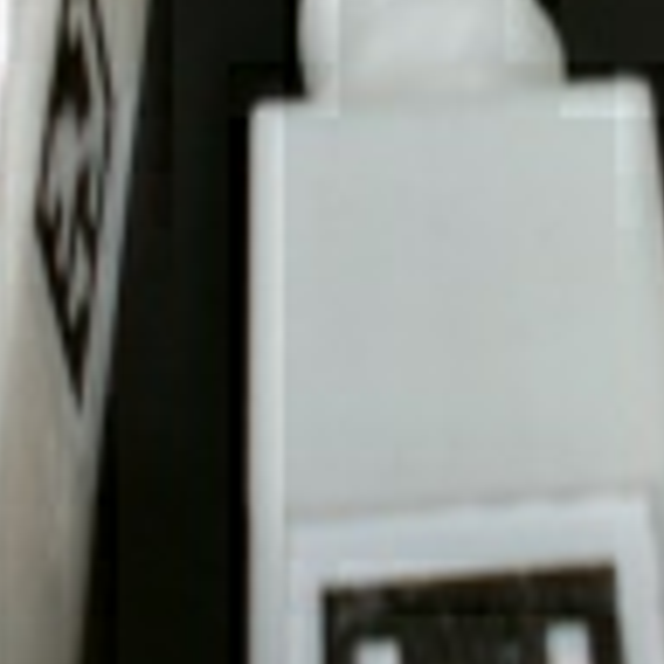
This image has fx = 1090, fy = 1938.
How far off is the point at (114, 10) from whoever took this picture? Roughly is fine. Write numbers in words.

eleven centimetres

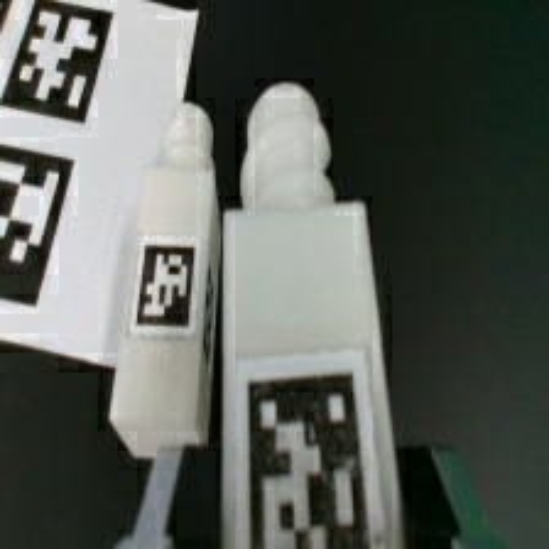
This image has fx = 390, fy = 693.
How far off is the slim leg located at (167, 307) from whoever took this picture? Roughly is fine. Write numbers in words.

fifteen centimetres

